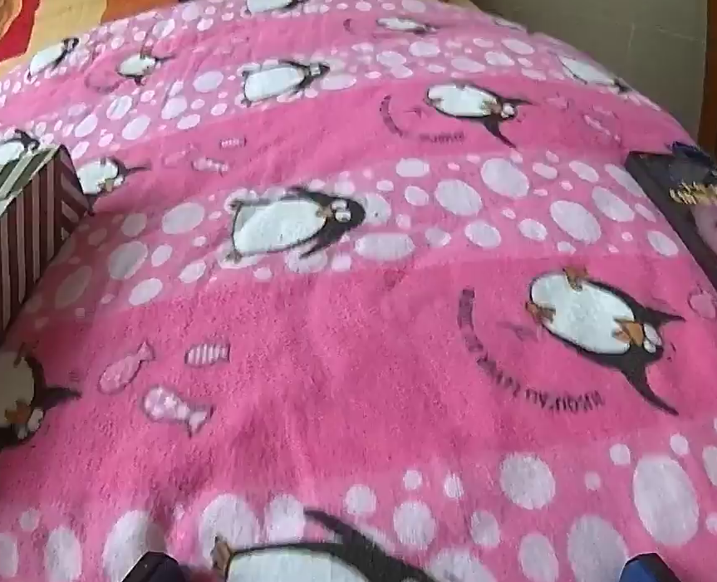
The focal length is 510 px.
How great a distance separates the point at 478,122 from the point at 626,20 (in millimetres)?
642

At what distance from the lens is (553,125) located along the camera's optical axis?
234 millimetres

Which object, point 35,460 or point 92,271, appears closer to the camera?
point 35,460

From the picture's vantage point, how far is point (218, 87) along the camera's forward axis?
0.29 metres

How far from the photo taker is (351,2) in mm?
366

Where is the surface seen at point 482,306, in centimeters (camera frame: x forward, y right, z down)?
(15.2, 3.7, 0.4)

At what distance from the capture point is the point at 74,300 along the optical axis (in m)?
0.17

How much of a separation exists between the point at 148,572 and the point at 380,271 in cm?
11.3

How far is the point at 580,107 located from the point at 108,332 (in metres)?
0.25

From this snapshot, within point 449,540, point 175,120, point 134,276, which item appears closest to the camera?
point 449,540

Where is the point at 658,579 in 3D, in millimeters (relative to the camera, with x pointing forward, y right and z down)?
(74, 58, 53)

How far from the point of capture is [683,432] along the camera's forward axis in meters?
0.12

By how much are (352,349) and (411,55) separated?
22.4cm

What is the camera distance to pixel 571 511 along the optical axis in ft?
0.33

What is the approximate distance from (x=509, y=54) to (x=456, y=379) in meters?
0.25

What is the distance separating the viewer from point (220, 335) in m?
0.15

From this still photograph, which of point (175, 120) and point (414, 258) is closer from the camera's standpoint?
point (414, 258)

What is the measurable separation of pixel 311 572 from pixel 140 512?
0.05 metres

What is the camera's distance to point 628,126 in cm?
24.7

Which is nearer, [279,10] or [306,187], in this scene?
[306,187]

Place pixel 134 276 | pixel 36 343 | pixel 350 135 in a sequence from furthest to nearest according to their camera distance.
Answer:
pixel 350 135
pixel 134 276
pixel 36 343

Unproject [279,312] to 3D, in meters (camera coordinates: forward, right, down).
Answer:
(0.156, -0.024, 0.006)

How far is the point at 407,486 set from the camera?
0.11 m
